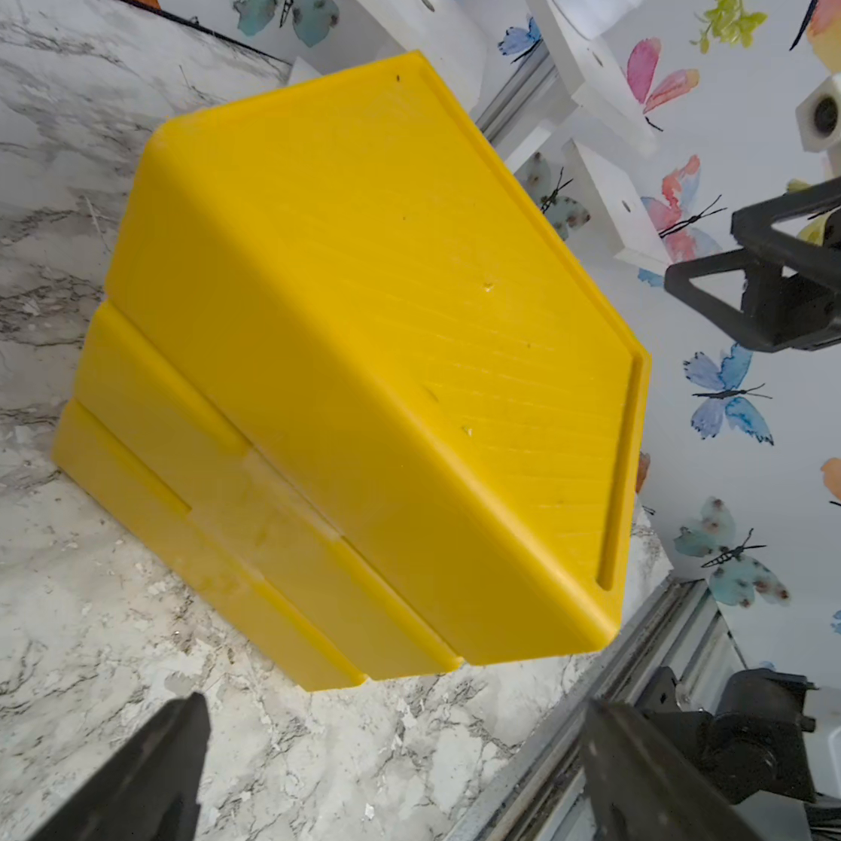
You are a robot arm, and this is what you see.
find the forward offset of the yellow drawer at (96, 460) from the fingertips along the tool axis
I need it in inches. Still 6.6in.
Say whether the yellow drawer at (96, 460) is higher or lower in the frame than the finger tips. The yellow drawer at (96, 460) is higher in the frame.
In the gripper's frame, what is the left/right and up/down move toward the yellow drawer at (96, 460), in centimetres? The gripper should go 15.5cm to the left and 4.3cm down.
